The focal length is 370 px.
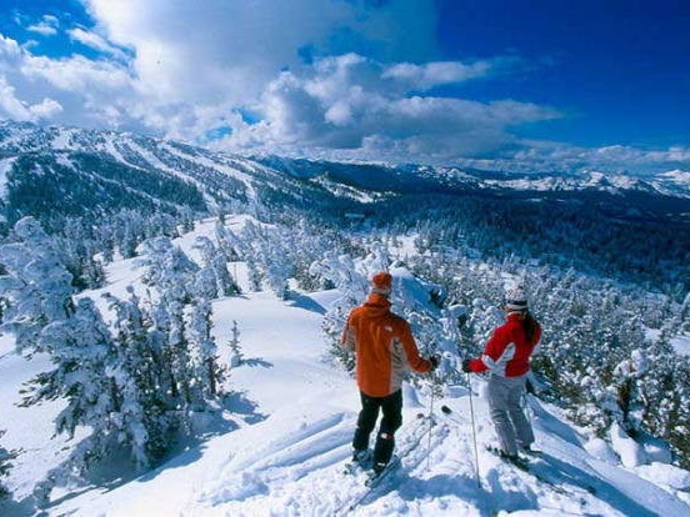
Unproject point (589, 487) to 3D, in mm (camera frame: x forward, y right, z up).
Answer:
(5412, 3688, -3467)

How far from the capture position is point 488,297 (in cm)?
7473

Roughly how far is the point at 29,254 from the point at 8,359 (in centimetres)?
2600

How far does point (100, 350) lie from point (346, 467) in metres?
12.6

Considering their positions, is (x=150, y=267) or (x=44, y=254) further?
(x=150, y=267)

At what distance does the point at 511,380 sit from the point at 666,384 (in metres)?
28.1

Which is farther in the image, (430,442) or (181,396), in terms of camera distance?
(181,396)

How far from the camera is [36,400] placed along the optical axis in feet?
49.2

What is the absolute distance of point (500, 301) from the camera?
233 feet

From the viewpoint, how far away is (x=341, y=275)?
32.8 meters

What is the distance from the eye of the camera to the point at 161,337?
63.5 feet

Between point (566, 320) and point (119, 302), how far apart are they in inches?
2554

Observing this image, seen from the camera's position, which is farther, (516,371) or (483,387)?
(483,387)

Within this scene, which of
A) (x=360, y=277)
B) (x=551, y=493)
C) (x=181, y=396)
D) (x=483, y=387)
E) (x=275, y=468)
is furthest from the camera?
(x=360, y=277)

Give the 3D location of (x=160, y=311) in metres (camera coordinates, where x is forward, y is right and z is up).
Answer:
(19.62, -9.42, -2.77)

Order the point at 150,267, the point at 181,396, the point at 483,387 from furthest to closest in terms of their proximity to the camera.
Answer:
the point at 150,267
the point at 181,396
the point at 483,387

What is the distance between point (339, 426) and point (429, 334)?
67.1 feet

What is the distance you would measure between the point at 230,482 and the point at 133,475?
43.4 ft

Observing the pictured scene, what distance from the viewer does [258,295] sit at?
57.3 meters

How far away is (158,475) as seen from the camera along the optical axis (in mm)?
8989

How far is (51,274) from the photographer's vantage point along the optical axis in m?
14.1

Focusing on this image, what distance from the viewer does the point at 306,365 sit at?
1147 inches

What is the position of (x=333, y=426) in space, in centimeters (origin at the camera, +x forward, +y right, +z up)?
(751, -22, -340)
